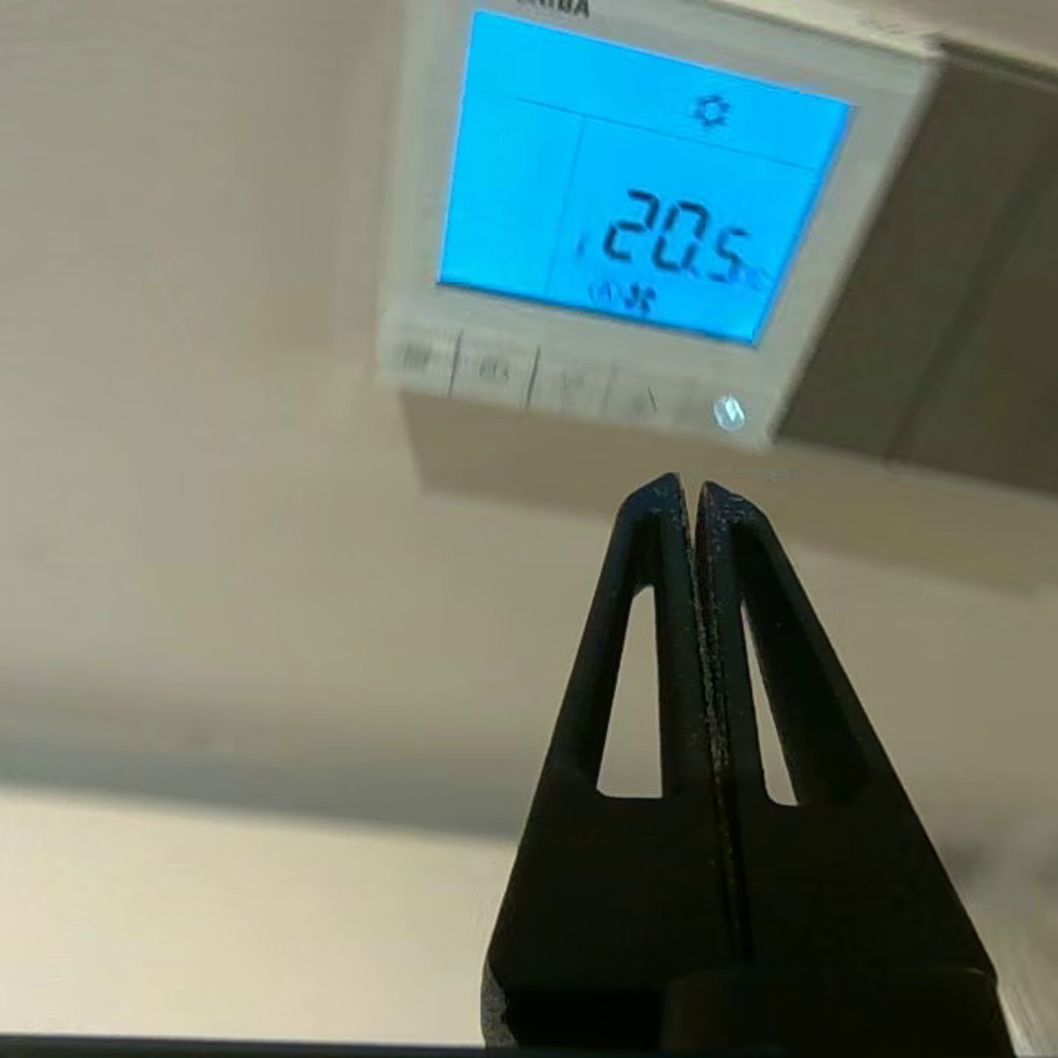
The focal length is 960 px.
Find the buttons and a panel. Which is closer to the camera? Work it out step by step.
Buttons: pixel (553, 375), depth ≈ 19.5 cm
Panel: pixel (625, 206), depth ≈ 17.1 cm
Comparison: 17.1 < 19.5
Closer to the camera: panel
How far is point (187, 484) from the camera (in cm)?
23.8
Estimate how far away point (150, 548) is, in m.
0.253
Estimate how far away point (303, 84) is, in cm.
17.2
